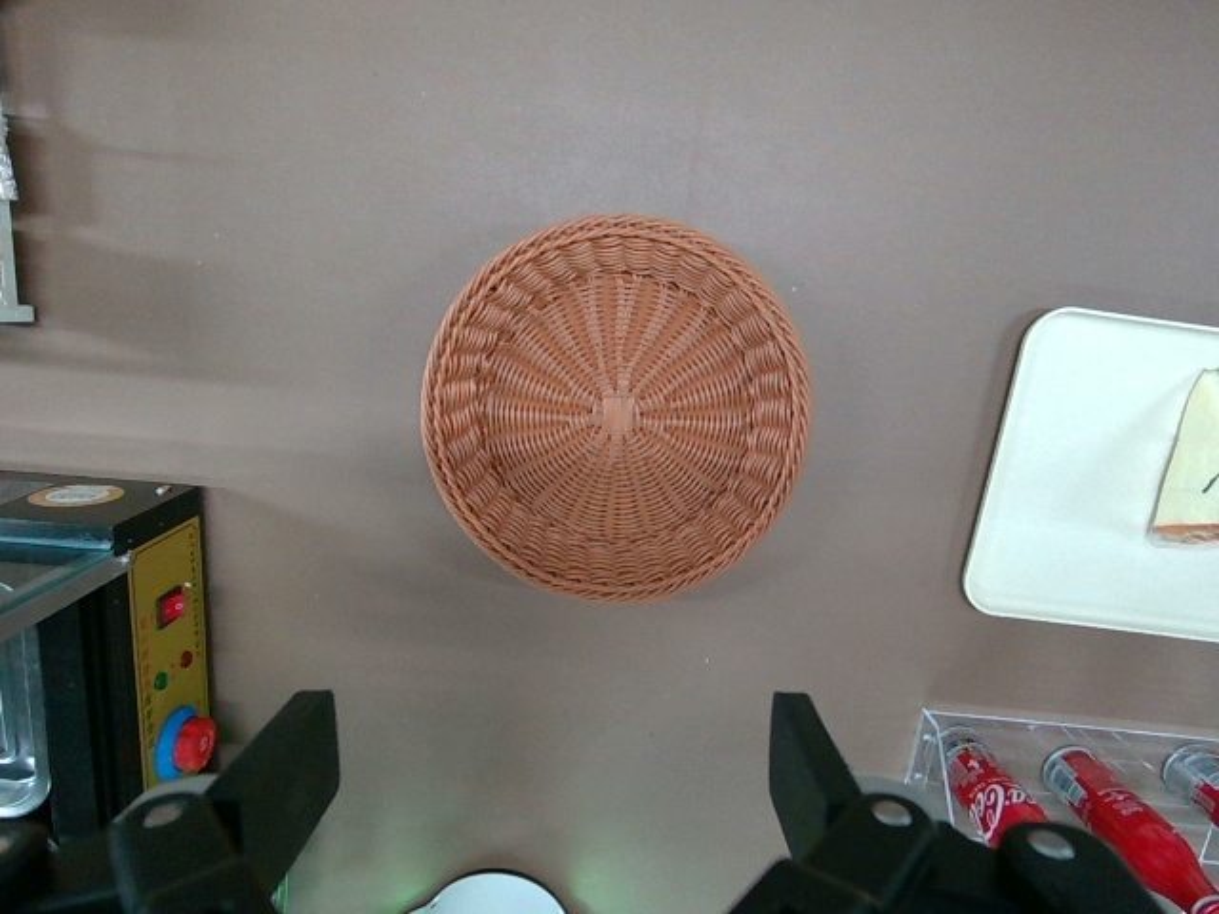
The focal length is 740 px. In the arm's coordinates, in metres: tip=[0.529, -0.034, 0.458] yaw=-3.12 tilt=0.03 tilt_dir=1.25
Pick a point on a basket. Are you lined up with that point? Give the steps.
Basket: pixel (618, 406)
Where the gripper would land: (602, 423)
Error right in the image ≈ 0.013 m
Error up in the image ≈ 0.014 m
Image right, in the arm's axes = (cos(yaw), sin(yaw)) = (cos(-3.12), sin(-3.12)) = (-1.000, -0.022)
Image up, in the arm's axes = (-sin(yaw), cos(yaw)) = (0.022, -1.000)
Move = error right · image right + error up · image up = 0.013 · (-1.000, -0.022) + 0.014 · (0.022, -1.000) = (-0.013, -0.014) m
Target = tip + move = (0.529, -0.034) + (-0.013, -0.014) = (0.516, -0.048) m
Length of the move = √((-0.013)² + (-0.014)²) = 0.019 m
Lined up (within 0.02 m)? 0.019 < 0.02, so yes
